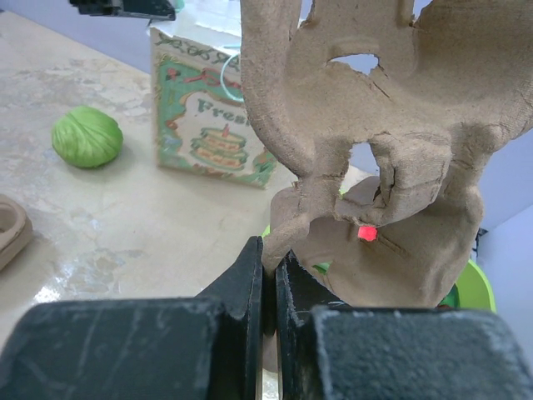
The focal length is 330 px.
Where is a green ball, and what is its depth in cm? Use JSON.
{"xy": [87, 137], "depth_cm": 49.0}
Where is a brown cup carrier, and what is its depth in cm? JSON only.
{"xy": [15, 224], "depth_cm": 39.9}
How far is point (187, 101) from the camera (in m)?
0.443
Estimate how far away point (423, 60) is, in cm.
11.4
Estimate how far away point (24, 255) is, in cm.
44.9
